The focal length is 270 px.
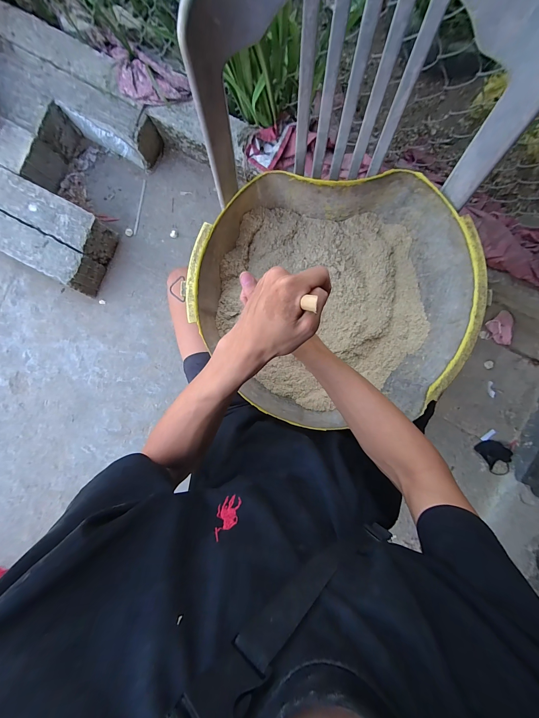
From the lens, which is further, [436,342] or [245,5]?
[436,342]

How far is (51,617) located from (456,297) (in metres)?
0.57

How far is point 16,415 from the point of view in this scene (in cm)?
113.4

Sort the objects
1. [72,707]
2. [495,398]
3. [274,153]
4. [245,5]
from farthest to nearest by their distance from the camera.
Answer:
[495,398]
[274,153]
[245,5]
[72,707]

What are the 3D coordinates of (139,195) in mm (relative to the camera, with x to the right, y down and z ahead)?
(-497, -626, 1053)

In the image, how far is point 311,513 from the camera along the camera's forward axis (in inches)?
11.61

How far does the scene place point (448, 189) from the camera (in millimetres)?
413

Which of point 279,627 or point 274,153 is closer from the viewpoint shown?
point 279,627

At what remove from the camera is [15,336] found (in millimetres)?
1111

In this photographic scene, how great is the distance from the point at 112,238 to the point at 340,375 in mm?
1051

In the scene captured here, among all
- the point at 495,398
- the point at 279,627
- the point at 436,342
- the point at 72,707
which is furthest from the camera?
the point at 495,398

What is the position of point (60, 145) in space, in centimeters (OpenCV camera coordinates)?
(-75.0, -76.9, 98.5)

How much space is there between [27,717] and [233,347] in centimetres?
25.8

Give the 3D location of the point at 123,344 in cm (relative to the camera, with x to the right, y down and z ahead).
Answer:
(-57.8, -5.8, 108.4)

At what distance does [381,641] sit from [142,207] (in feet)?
4.22

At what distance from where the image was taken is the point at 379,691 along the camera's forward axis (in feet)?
0.45

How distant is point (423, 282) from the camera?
51.4 cm

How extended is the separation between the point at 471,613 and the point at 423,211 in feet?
1.68

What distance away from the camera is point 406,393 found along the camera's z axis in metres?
0.46

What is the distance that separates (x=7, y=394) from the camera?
3.705 feet

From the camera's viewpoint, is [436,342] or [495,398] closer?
[436,342]

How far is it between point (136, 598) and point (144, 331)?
1.03m

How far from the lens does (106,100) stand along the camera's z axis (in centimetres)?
89.2
